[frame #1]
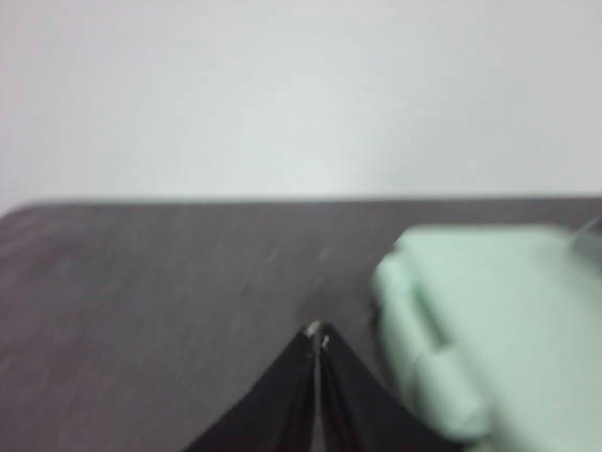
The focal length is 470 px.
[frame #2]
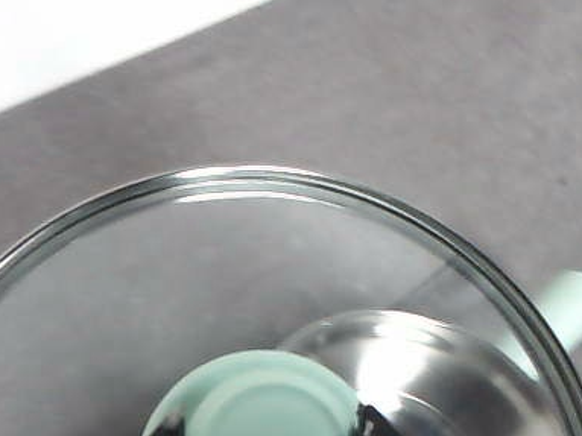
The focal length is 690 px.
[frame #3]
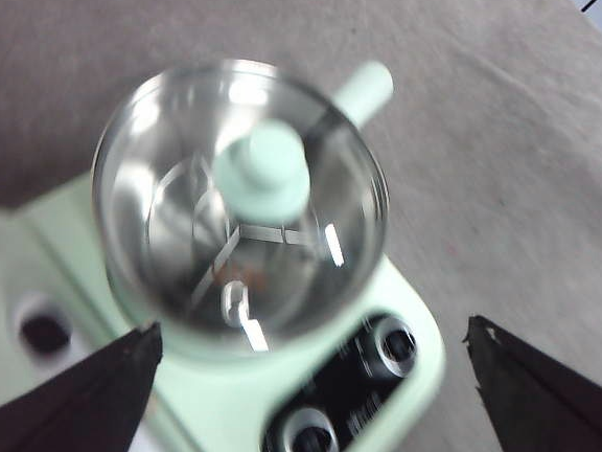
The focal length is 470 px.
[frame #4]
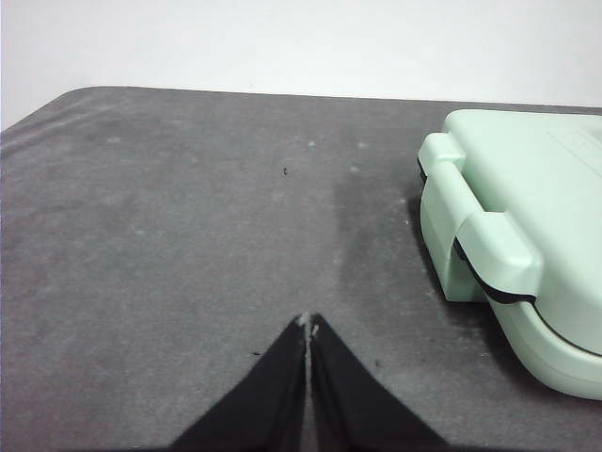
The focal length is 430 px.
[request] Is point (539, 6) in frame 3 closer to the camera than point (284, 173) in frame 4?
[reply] No.
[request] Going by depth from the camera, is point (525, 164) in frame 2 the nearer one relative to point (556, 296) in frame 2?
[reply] No.
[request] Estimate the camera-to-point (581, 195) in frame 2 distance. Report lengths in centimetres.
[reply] 55.7
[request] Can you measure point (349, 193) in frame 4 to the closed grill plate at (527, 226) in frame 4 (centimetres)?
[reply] 21.5
